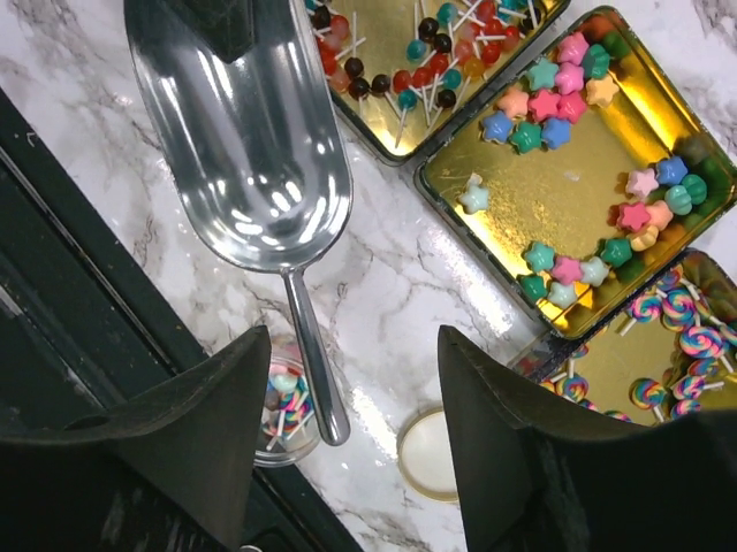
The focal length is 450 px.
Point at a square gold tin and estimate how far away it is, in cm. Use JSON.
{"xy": [554, 198], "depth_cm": 36.1}
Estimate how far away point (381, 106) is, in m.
0.345
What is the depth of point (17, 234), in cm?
35.8
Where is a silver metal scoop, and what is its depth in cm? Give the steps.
Position in the image: (247, 129)
Endpoints: (197, 232), (352, 189)
Apparent size = √((352 − 197)² + (232 − 189)²) = 161 px
True size ≈ 5.5 cm
Depth = focal length × true size ÷ apparent size = 450 × 5.5 ÷ 161 = 15.4 cm
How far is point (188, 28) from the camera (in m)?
0.141
